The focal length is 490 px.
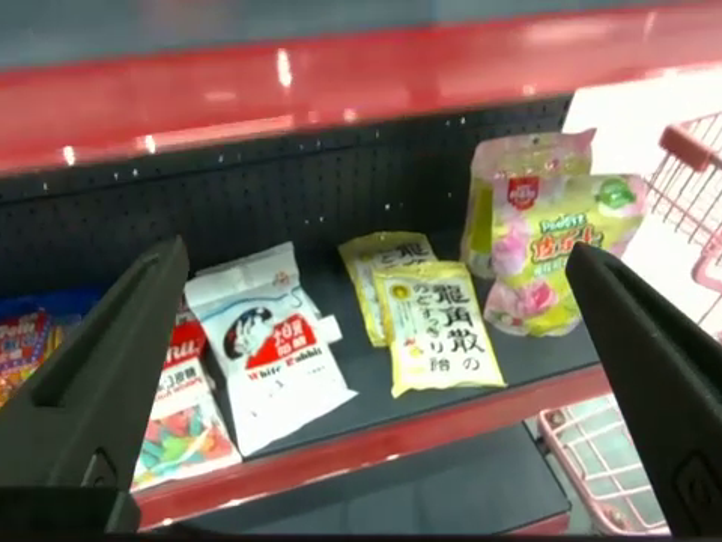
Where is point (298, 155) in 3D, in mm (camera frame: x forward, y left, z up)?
(611, 78, 142)

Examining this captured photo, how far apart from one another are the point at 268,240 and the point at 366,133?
194 millimetres

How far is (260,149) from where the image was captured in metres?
0.589

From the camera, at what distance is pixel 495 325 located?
2.074 feet

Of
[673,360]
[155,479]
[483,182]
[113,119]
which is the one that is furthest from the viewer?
[483,182]

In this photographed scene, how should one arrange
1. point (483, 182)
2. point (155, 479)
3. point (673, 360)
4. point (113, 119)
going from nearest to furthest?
point (673, 360), point (113, 119), point (155, 479), point (483, 182)

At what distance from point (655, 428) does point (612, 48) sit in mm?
243

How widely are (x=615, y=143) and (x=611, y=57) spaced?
0.526 m

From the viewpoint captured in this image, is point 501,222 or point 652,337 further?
point 501,222

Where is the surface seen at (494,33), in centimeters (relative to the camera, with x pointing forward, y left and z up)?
(25.0, -6.6, 11.8)

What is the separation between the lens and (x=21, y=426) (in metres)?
0.072

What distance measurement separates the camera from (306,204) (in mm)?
657

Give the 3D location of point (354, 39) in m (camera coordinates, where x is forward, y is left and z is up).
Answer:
(0.232, 0.003, 0.108)

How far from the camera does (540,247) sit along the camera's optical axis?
21.96 inches

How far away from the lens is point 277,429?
515mm

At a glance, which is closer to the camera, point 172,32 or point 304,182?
point 172,32

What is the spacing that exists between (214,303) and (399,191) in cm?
29.5

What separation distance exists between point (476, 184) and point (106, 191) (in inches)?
16.97

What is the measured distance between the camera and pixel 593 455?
3.206 ft

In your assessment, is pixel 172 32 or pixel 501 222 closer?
pixel 172 32

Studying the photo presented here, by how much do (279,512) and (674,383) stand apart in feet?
2.780

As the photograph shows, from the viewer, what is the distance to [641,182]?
0.547 m

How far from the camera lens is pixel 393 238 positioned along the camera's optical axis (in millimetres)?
722
